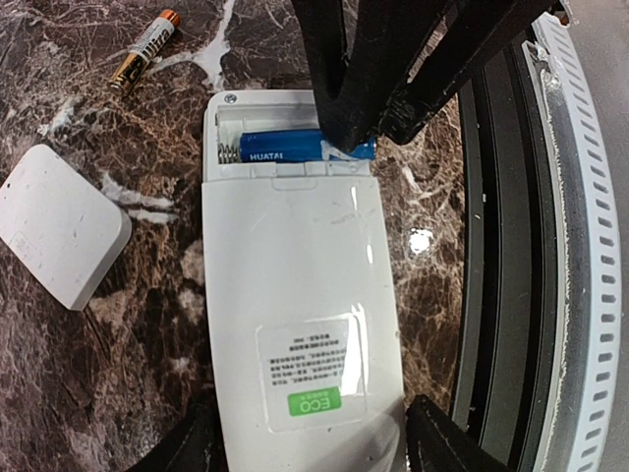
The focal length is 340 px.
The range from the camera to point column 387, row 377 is 0.09 meters.
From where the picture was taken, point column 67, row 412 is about 0.09 meters away.
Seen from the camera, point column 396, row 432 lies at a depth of 0.09 meters.
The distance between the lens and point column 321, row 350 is 0.09 meters.
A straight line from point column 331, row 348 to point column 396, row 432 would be 0.03 meters long.
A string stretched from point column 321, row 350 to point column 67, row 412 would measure 0.09 meters.
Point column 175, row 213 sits 0.11 meters from the camera.
